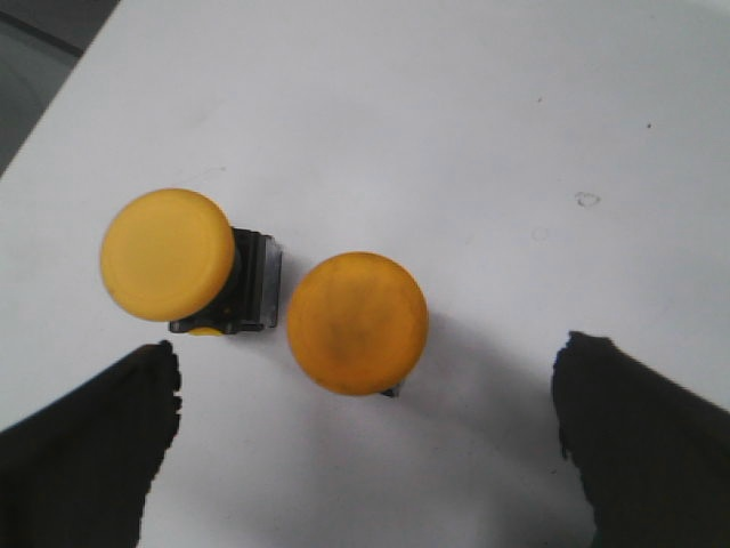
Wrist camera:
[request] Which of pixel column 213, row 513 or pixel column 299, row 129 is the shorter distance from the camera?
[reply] Pixel column 213, row 513.
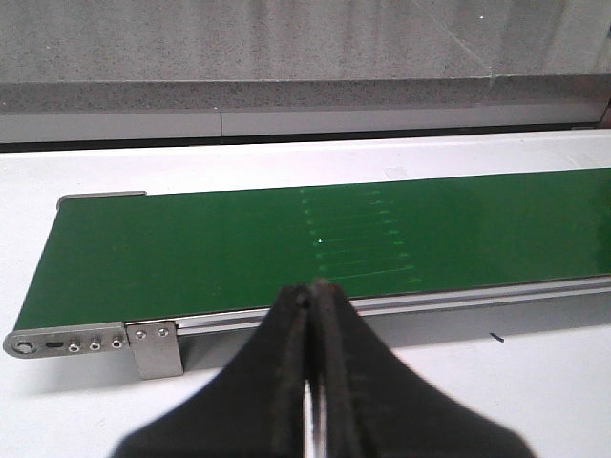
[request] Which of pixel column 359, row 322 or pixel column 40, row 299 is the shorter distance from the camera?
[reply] Pixel column 359, row 322.
